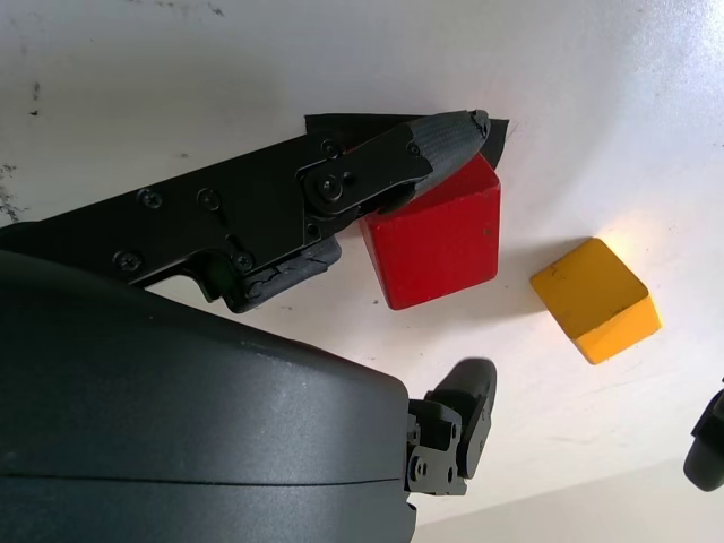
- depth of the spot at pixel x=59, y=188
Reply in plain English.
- The camera sees the spot at pixel x=59, y=188 at a depth of 152 mm.
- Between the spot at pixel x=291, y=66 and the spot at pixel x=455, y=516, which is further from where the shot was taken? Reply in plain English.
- Between the spot at pixel x=455, y=516 and the spot at pixel x=291, y=66, the object deeper in the scene is the spot at pixel x=455, y=516.
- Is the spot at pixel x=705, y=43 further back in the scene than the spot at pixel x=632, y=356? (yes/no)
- no
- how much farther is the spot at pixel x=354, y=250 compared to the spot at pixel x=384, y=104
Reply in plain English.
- Compared with the spot at pixel x=384, y=104, the spot at pixel x=354, y=250 is farther from the lens by 48 mm.
